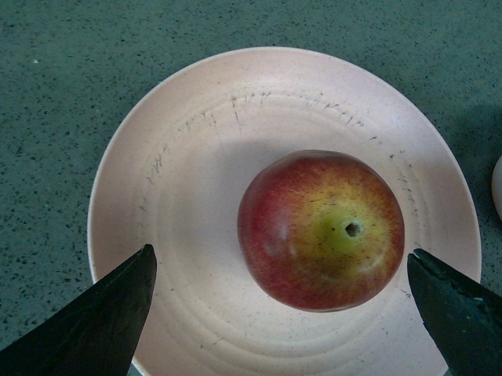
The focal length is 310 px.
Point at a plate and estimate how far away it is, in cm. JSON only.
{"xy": [182, 160], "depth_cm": 19.8}
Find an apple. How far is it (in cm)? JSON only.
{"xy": [321, 223], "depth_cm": 12.6}
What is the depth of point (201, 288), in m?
0.18
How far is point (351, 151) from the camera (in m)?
0.22
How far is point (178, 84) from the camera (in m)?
0.20
